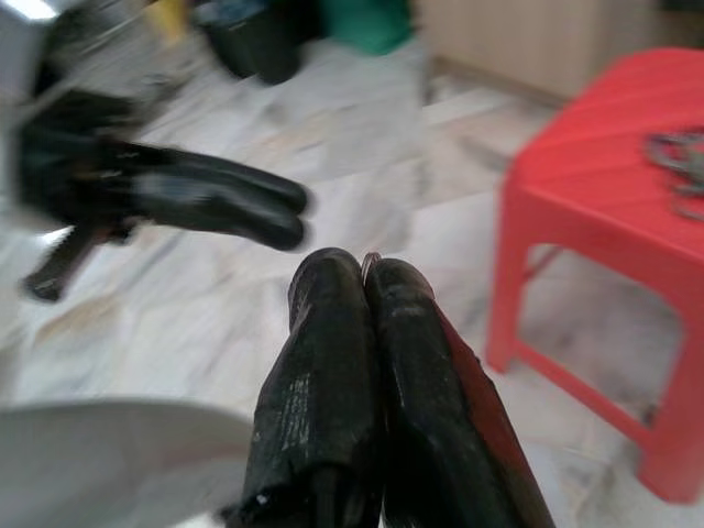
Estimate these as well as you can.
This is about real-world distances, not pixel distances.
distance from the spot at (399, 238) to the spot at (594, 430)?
It comes to 56.1 centimeters.

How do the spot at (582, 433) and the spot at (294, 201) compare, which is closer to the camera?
It looks like the spot at (294, 201) is nearer.

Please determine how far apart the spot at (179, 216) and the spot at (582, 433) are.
Somewhere around 74.9 centimeters.

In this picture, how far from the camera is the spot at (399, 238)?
Approximately 107.4 centimeters.

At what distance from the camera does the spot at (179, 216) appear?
About 18.7 centimeters.

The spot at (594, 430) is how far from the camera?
70.5 centimeters.

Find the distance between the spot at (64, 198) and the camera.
18.3 centimeters or so.

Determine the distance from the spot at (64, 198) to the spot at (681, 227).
Just about 43.1 centimeters.

